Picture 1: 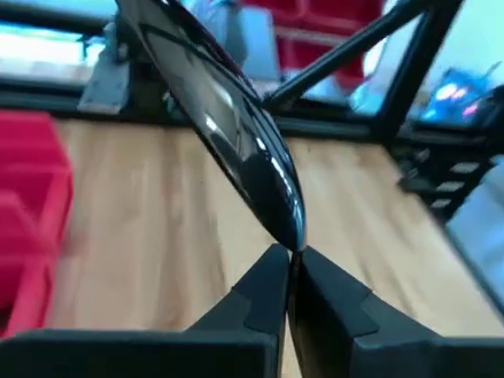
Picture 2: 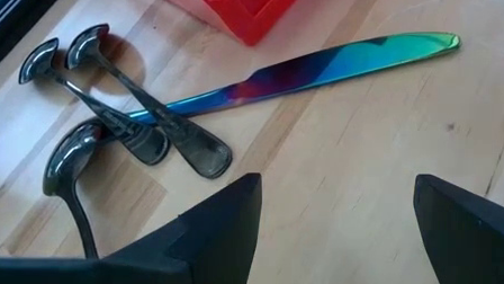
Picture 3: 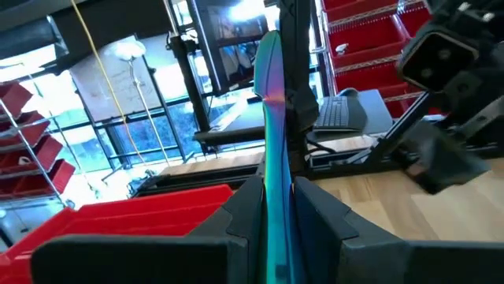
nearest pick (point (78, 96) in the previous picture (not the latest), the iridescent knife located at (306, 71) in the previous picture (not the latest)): The iridescent knife located at (306, 71) in the previous picture (not the latest)
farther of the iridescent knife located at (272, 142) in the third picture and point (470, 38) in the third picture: Point (470, 38) in the third picture
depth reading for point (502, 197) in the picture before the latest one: 4.8 in
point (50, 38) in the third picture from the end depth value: 31.9 in
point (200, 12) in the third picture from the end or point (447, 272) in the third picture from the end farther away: Point (200, 12) in the third picture from the end
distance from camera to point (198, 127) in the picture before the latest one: 7.9 in
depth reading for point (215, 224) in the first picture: 15.4 in
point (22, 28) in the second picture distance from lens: 14.4 in
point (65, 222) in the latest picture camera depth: 15.4 in
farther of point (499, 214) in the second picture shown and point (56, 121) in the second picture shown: Point (56, 121) in the second picture shown
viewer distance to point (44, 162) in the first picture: 12.6 in
